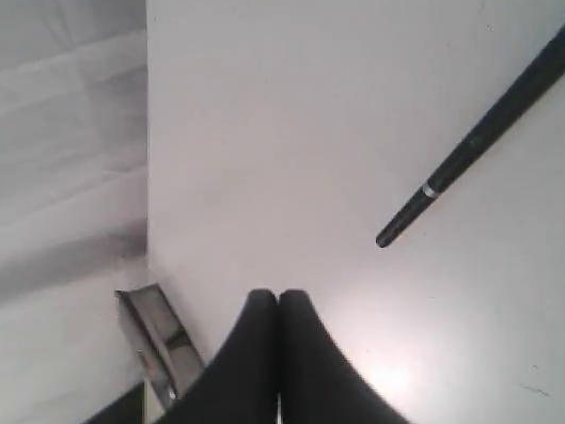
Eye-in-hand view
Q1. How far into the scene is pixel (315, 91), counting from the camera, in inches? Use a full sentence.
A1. The distance from the camera to pixel (315, 91) is 13.3 inches.

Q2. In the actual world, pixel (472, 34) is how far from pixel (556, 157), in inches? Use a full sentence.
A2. The distance from pixel (472, 34) to pixel (556, 157) is 2.5 inches.

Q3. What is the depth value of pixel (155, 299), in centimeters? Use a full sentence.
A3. Pixel (155, 299) lies at roughly 96.4 centimeters from the camera.

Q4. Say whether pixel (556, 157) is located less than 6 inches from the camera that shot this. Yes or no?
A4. no

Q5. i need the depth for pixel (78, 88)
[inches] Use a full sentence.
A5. The camera sees pixel (78, 88) at a depth of 24.6 inches.

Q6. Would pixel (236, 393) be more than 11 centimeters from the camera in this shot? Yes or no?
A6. no

